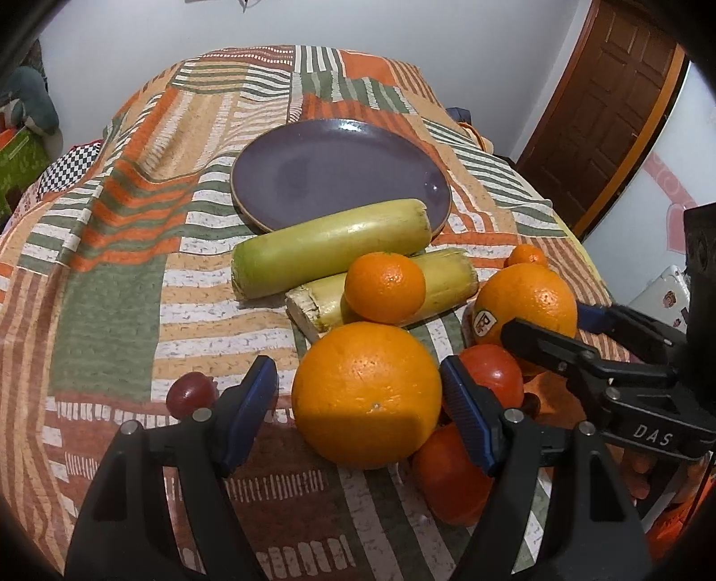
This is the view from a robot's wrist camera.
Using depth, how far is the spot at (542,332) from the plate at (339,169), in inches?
approximately 8.3 in
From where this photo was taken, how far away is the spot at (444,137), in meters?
approximately 0.386 m
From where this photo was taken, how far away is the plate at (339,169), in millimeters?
approximately 237 mm
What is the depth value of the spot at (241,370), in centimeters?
approximately 12.6 cm
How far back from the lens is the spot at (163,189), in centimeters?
approximately 20.1 cm
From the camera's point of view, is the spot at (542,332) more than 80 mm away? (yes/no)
yes
